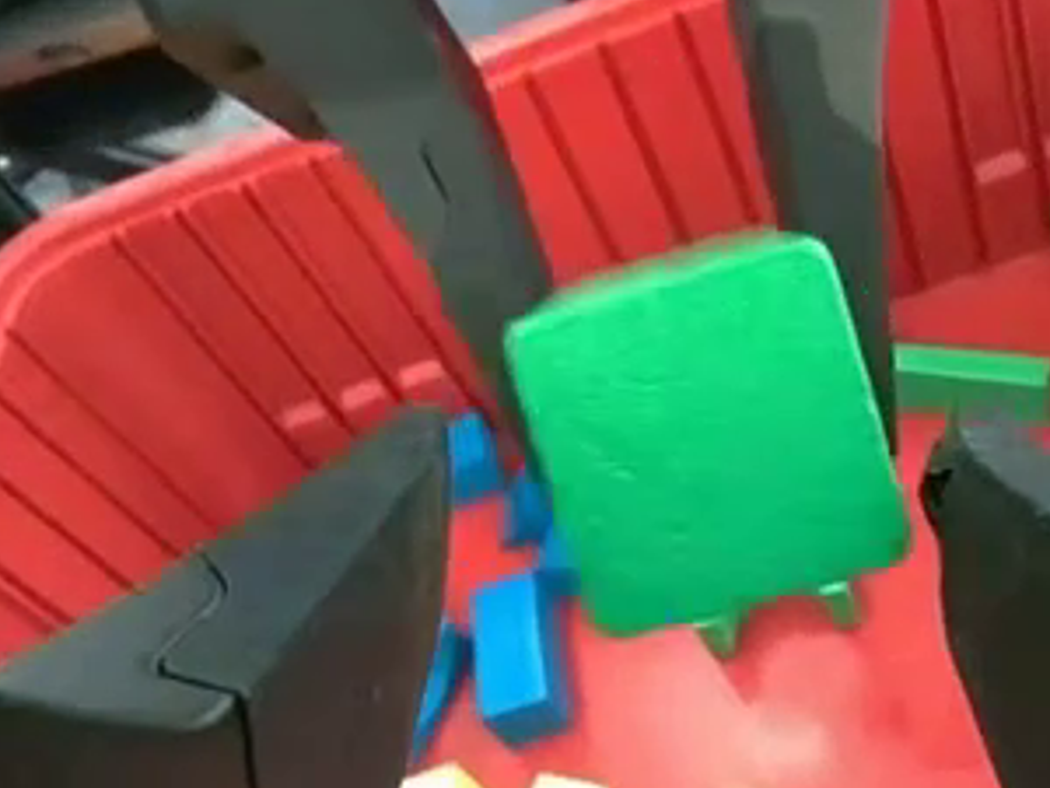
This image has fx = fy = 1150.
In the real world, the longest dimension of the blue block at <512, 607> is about six centimetres.
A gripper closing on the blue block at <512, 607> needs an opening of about four centimetres.
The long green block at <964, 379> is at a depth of forty-eight centimetres.
